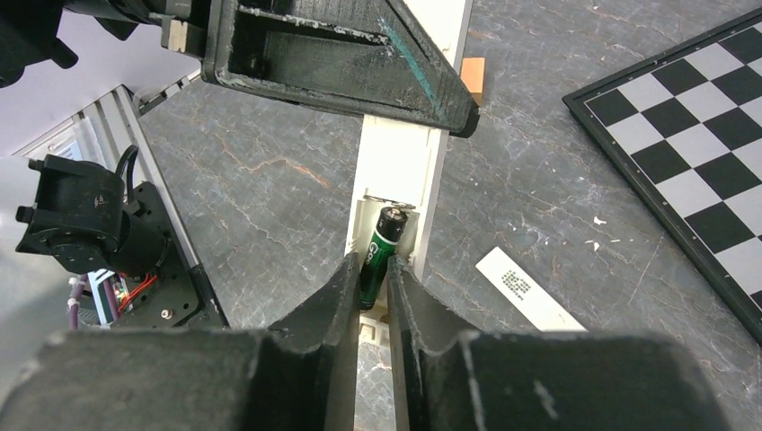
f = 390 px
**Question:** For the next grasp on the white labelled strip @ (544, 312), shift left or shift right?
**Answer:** right

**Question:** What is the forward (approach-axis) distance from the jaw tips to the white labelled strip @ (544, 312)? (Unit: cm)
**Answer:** 6.6 centimetres

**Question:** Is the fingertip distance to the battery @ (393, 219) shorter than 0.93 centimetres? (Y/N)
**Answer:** N

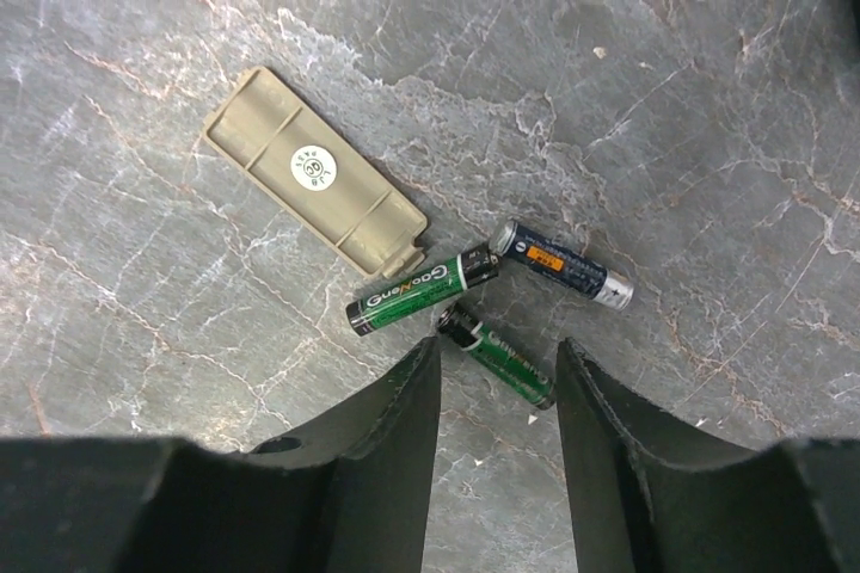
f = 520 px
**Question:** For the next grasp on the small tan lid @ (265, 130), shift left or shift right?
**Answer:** left

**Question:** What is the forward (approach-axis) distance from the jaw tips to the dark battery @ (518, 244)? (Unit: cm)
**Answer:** 1.3 centimetres

